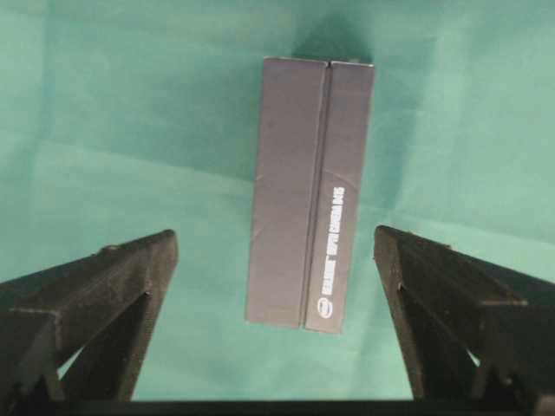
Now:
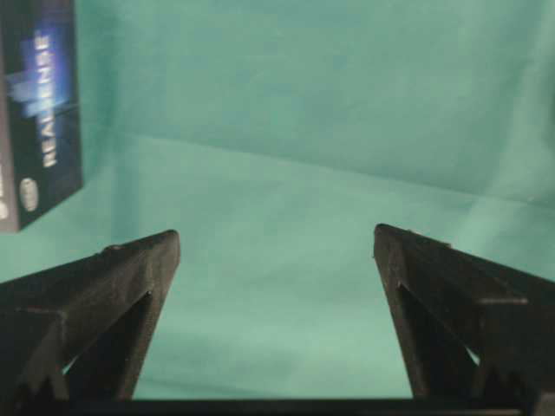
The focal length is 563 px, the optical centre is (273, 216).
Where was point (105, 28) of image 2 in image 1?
[410, 100]
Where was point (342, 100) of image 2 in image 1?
out of view
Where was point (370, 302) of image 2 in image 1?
out of view
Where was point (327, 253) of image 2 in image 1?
out of view
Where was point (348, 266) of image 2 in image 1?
out of view
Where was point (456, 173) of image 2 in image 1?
out of view
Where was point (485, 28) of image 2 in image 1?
out of view
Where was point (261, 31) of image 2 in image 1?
out of view
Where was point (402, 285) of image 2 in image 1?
on the gripper
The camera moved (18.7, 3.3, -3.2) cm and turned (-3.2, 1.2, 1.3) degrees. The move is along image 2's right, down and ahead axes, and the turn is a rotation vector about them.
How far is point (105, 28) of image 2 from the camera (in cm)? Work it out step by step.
Match in image 1: (410, 100)
Lens distortion: small
Corrected for the turn = (410, 100) rotated by (3.2, -1.2, -1.3) degrees = (396, 64)
Disparity in x = 396 − 105 = 291 px
Pixels from centre = 396 − 273 = 123 px
Depth = (focal length × move right − pixels from centre × move ahead) / disparity = (563 × 18.7 − 123 × (-3.2)) / 291 = (10528.1 − (-393.6)) / 291 = 10921.7 / 291 = 37.5 cm
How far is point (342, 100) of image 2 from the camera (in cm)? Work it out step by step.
Match in image 1: out of view, so can't triangulate
Depth by eye ≈ 36.6 cm
